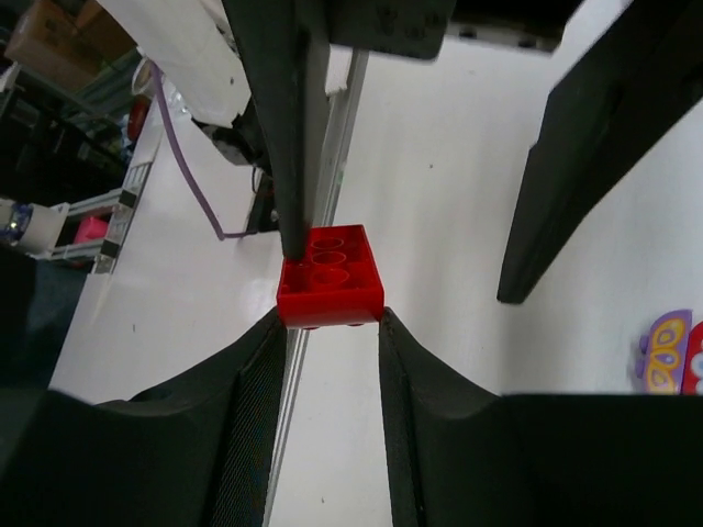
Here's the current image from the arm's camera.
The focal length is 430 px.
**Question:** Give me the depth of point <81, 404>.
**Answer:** 1.6 inches.

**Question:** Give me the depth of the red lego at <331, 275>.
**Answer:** 5.7 inches.

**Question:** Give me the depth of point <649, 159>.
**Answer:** 12.8 inches.

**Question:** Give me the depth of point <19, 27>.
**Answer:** 133.6 inches.

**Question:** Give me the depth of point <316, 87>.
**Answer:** 5.0 inches.

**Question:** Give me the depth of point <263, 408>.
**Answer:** 4.1 inches.

